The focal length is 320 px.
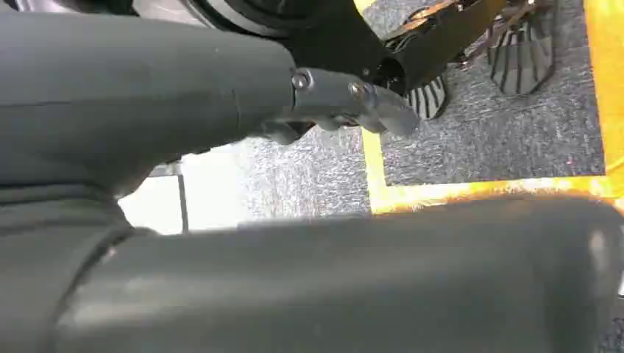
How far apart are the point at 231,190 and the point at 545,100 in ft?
4.297

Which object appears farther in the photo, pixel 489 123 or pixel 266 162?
pixel 266 162

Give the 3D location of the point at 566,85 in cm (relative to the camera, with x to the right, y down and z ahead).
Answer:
(39.7, -14.5, 49.2)

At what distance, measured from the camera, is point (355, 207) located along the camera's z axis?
3.026 ft

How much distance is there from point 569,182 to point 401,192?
0.350 m

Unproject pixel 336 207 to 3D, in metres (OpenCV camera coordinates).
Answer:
(0.079, 0.090, 0.987)

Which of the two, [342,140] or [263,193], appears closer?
[342,140]

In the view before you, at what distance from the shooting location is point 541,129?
1.749 ft

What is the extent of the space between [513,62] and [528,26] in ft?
0.189

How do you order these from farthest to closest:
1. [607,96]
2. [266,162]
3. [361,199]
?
[266,162]
[361,199]
[607,96]

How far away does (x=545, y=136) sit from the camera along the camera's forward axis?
531 mm

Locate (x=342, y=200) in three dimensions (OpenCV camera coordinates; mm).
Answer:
(95, 66, 958)

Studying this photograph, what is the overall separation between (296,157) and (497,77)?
0.671 metres

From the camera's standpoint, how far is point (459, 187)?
2.220 ft

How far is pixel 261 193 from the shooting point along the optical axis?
1.335m

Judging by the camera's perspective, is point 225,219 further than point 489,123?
Yes

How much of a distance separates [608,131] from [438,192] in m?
0.314

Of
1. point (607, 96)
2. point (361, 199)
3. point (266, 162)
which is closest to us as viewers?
point (607, 96)

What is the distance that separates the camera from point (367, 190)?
0.877 m

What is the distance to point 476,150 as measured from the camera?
2.078 feet

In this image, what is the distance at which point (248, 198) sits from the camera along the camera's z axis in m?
1.437

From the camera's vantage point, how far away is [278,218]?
1.265 metres

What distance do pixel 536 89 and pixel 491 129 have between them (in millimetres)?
98
